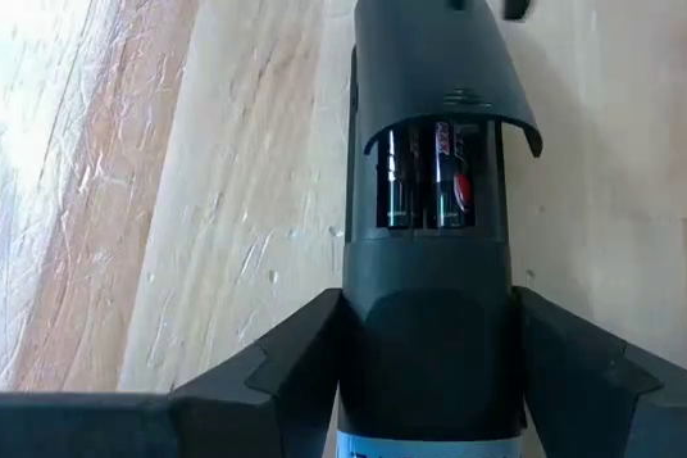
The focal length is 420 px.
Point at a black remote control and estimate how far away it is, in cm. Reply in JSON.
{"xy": [432, 257], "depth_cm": 9.1}
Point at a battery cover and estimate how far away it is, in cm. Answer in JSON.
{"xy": [440, 71], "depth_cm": 9.8}
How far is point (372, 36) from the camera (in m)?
0.11
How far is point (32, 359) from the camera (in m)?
0.11
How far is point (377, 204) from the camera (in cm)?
9.8
